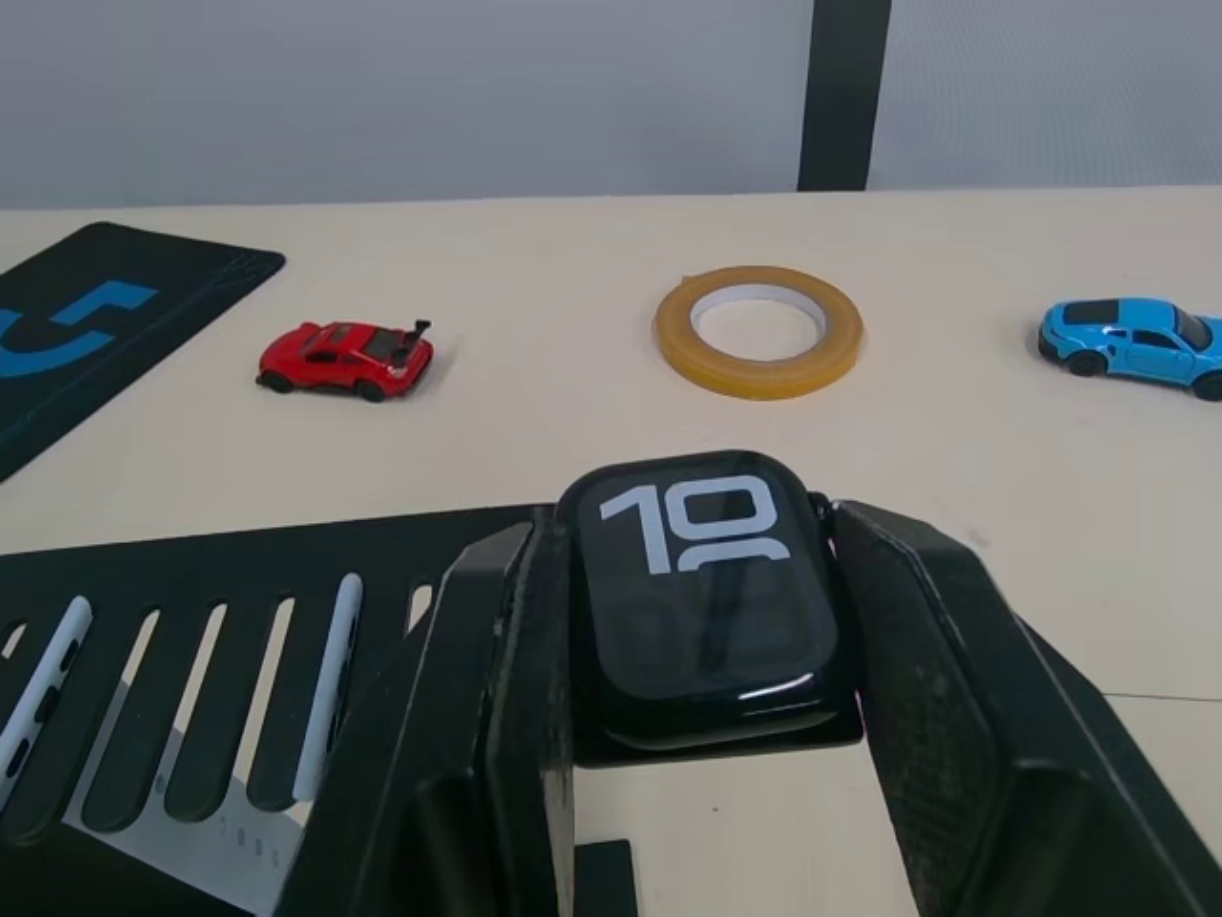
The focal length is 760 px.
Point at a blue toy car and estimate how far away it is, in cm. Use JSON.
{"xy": [1127, 344], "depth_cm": 37.7}
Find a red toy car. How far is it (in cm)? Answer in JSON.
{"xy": [344, 358], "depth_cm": 41.8}
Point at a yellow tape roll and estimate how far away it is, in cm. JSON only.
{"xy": [760, 329], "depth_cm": 44.2}
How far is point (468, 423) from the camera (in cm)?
40.3
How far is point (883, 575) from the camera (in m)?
0.082
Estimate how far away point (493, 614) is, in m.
0.070
